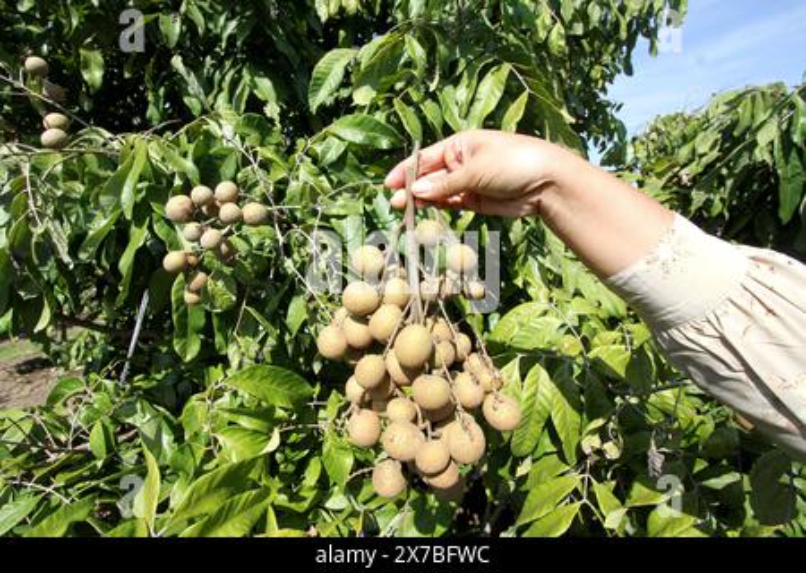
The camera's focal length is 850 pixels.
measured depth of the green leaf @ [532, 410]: 67 cm
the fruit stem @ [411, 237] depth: 55 cm
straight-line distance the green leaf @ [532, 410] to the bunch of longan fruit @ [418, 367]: 13 cm
